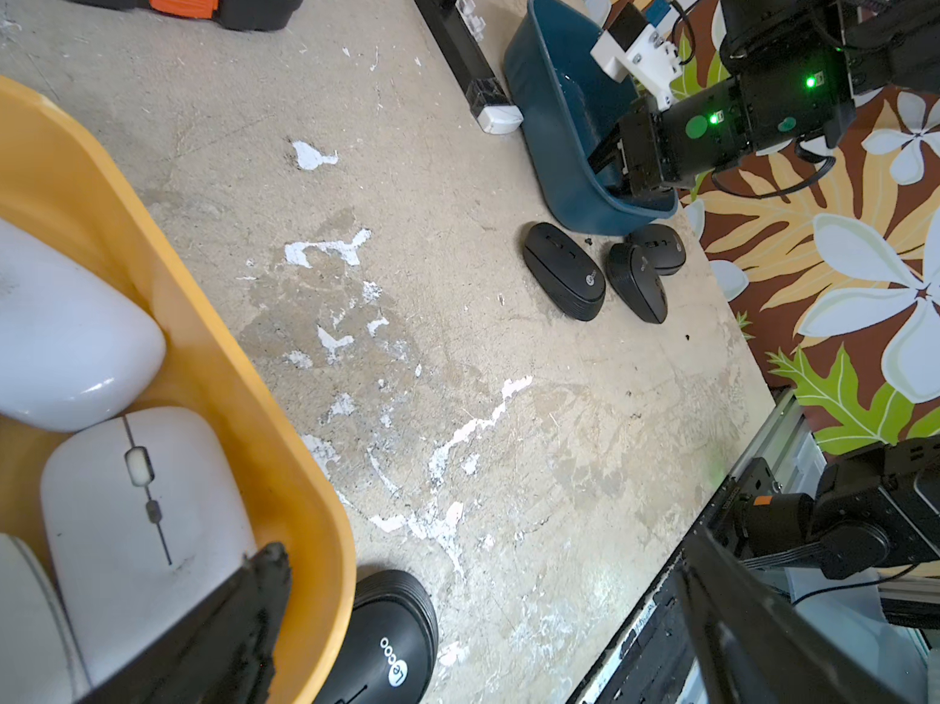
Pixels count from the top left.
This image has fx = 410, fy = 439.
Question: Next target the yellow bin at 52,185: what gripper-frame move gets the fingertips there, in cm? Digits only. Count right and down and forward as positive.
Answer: (-18.8, -6.3, 11.8)

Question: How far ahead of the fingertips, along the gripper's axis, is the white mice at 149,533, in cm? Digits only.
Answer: 4.3

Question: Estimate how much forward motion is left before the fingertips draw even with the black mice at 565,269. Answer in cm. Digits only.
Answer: 28.6

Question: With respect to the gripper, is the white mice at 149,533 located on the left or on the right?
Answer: left

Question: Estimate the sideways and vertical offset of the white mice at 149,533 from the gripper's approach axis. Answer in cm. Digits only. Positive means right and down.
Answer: (-13.1, 4.5)

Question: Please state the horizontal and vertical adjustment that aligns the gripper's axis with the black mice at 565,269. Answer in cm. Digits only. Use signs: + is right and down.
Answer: (6.3, 2.8)

